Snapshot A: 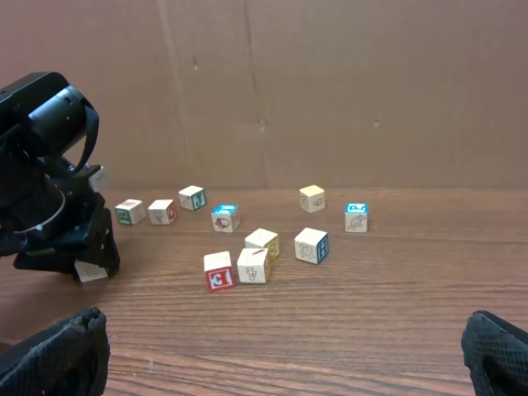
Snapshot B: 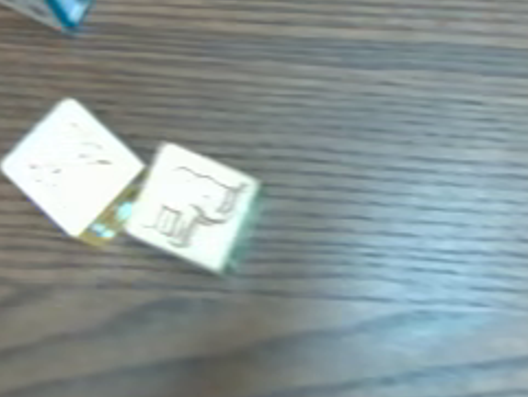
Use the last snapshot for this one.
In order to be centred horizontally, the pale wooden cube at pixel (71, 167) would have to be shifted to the right.
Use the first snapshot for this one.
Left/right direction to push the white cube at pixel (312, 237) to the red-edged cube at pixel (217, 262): left.
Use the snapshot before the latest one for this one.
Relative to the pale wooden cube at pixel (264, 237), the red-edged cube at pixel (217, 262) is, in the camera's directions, 5 cm left, 2 cm down and 4 cm back.
